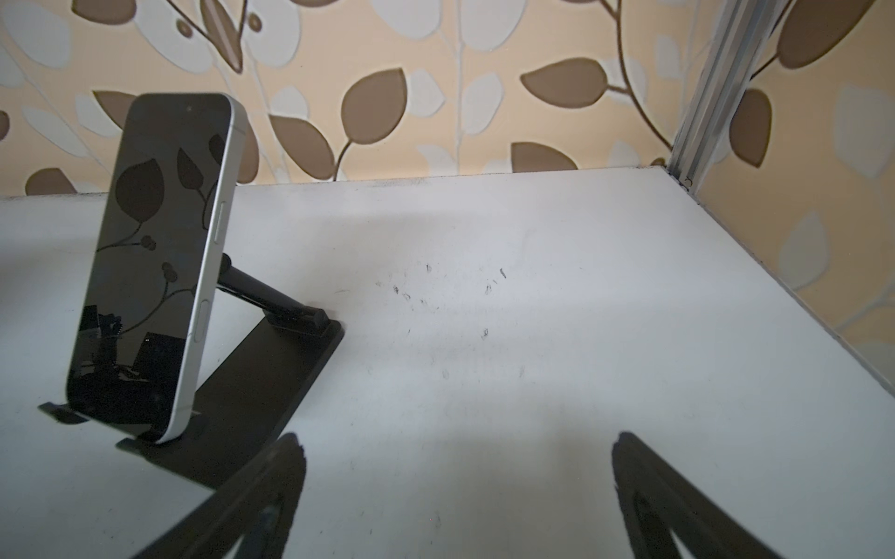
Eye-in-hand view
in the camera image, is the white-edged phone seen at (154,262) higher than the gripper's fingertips Yes.
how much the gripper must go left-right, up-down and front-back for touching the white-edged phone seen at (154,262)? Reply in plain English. 0.140 m to the left, 0.027 m up and 0.068 m forward, relative to the hand.
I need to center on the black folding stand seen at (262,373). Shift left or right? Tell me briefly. From what I can see, left.
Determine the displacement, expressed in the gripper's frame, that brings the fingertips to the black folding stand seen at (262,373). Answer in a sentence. The hand-frame displacement from the fingertips to the black folding stand seen at (262,373) is 0.137 m to the left, 0.070 m down and 0.104 m forward.
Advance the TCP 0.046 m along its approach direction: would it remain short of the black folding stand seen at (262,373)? yes
